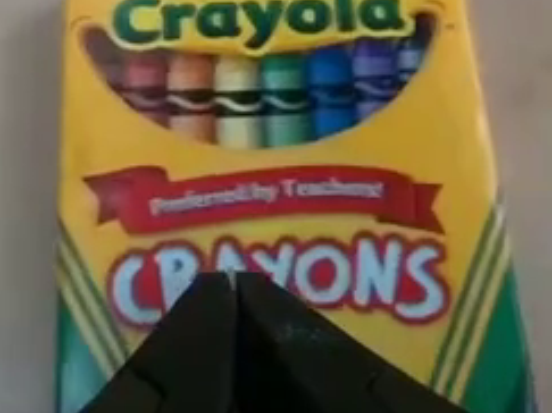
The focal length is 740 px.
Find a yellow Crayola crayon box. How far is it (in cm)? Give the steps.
Location: (278, 153)
Edge pixels: (59, 205), (495, 199)
Apparent span = √((495 − 59)² + (205 − 199)²) = 436 px
Physical span ≈ 6.9 cm
Distance from the camera = focal length × physical span / apparent span = 740 × 6.9 / 436 = 11.7 cm
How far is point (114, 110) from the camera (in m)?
0.124
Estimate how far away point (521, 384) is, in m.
0.108
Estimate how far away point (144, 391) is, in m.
0.069
